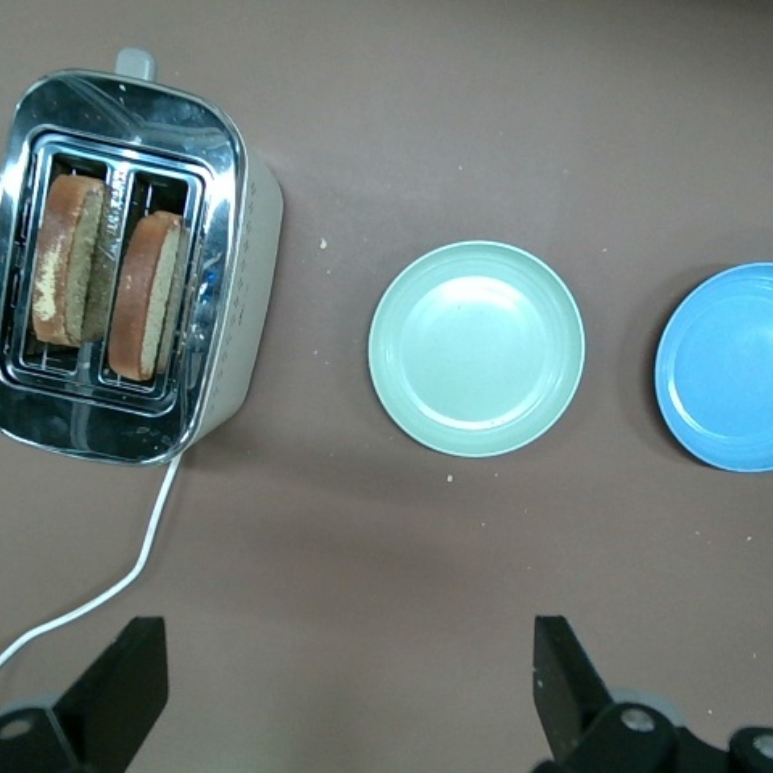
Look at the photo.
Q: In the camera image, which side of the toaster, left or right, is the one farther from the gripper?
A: left
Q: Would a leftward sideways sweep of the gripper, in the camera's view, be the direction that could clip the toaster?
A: yes
